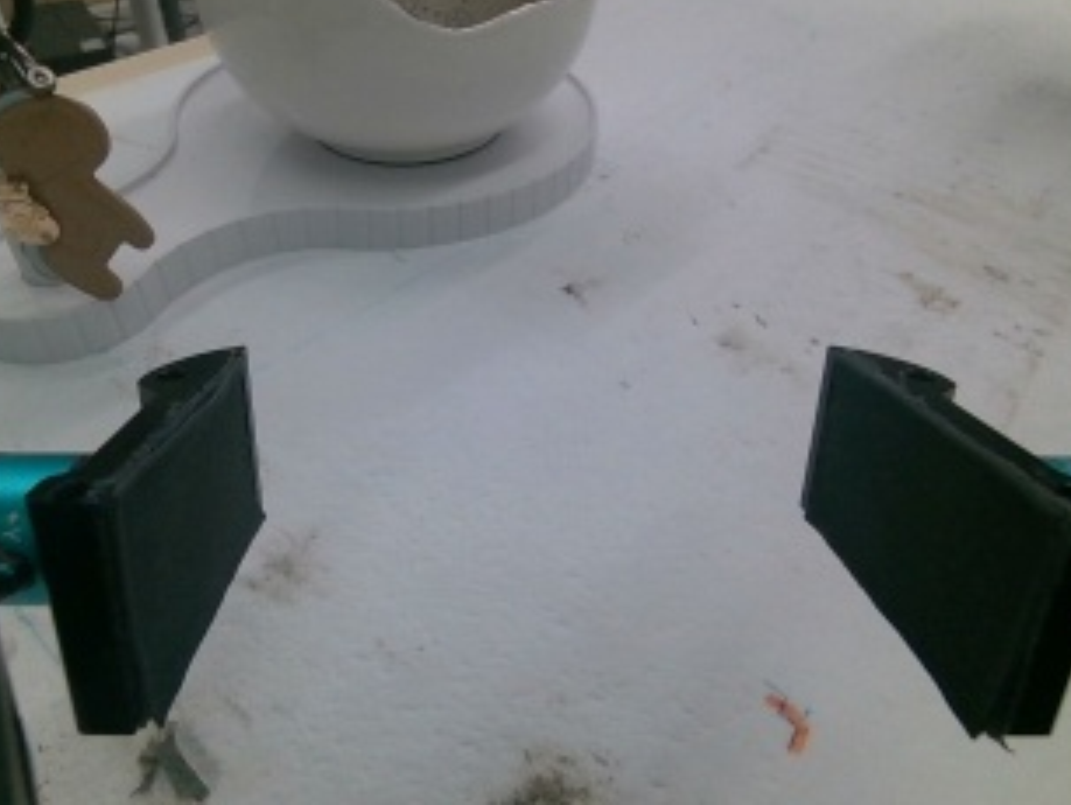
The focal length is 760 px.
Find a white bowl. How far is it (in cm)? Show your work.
Location: (400, 85)
Endpoints: (225, 64), (568, 64)
Span in pixels = 568 - 225 = 343 px
Physical span ≈ 11.1 cm
Distance = focal length * physical span / span in pixels = 760 * 11.1 / 343 = 24.6 cm
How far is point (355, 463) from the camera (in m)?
0.188
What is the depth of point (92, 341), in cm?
21.3
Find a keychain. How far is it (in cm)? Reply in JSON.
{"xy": [40, 131], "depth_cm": 17.4}
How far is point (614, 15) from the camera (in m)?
0.461
